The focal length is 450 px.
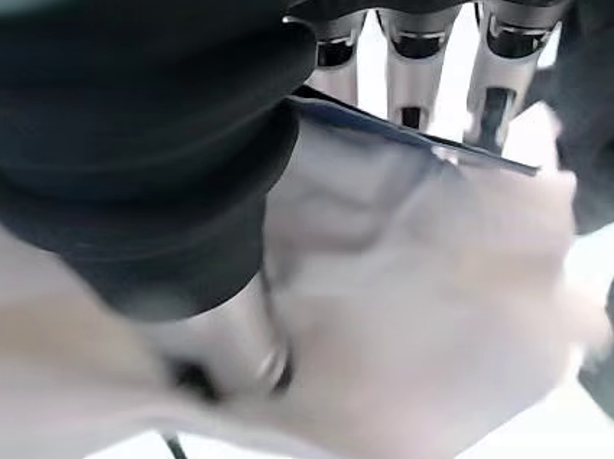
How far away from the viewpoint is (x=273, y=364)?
106mm

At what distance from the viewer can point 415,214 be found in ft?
0.40

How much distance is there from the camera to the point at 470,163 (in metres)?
0.13

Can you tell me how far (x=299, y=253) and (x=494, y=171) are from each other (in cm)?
6.2

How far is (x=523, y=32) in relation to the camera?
121 mm

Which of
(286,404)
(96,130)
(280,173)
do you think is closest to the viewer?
(96,130)

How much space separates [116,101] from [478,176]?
0.10 metres

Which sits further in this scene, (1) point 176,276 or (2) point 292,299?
(2) point 292,299

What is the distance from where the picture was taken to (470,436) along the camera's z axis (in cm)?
10.5

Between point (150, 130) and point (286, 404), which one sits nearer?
point (150, 130)

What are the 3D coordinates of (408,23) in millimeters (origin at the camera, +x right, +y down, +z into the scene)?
(26, -52, 119)

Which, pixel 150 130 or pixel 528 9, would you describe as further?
pixel 528 9

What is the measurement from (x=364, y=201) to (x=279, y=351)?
0.04 meters

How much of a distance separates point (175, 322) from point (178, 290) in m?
0.02

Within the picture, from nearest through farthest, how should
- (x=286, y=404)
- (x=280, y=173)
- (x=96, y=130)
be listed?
(x=96, y=130)
(x=280, y=173)
(x=286, y=404)

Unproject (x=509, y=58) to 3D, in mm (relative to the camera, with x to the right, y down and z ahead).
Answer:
(57, -48, 130)

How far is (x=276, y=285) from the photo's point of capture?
0.372 feet

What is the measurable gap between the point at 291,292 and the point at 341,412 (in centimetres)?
3.2

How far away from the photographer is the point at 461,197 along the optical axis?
4.83 inches

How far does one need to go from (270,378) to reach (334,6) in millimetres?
84

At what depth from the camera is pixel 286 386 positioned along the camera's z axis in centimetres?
10.7

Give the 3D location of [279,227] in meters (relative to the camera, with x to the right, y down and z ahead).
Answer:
(-0.007, 0.000, 0.116)

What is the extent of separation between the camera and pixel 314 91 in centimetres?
12.2
